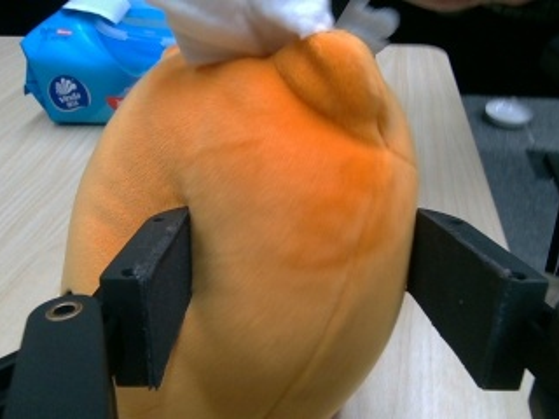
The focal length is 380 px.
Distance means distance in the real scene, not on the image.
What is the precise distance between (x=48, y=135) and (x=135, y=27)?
0.114 m

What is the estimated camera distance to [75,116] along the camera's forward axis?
30.3 centimetres

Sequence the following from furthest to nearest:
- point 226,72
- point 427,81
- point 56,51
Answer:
point 427,81, point 56,51, point 226,72

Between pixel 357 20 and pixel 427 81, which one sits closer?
pixel 357 20

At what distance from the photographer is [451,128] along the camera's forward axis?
29.5 cm

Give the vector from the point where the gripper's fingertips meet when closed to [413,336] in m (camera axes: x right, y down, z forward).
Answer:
(0.053, 0.049, 0.057)

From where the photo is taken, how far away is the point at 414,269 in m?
0.098

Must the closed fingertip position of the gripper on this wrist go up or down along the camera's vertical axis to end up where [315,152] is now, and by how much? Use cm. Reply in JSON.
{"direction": "up", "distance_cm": 2.2}

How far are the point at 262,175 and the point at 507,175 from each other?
1392 millimetres

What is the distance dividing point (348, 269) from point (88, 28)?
0.297 meters

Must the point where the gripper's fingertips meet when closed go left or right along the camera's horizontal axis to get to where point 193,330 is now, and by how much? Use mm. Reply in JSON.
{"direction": "left", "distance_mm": 26}

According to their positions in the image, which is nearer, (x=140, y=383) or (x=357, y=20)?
(x=140, y=383)

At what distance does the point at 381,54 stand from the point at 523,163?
1153 mm

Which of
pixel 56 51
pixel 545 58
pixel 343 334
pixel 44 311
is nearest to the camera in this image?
pixel 44 311

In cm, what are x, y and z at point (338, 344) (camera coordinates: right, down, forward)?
(1.3, 3.0, 8.3)

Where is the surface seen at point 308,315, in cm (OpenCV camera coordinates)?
(0.6, 2.3, 8.3)

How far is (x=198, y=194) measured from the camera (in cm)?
8.8

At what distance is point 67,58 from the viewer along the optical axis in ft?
0.907

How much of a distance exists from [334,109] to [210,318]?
0.055 m

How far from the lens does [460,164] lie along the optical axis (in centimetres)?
26.1

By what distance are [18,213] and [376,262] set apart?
0.802ft

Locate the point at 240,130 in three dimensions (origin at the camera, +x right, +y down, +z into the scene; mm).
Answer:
(-11, -21, 101)

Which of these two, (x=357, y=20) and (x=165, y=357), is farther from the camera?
(x=357, y=20)

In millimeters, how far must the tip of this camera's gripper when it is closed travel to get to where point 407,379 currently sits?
89

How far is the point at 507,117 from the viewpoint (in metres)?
1.435

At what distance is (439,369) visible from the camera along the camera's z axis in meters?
0.160

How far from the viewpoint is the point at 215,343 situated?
84 millimetres
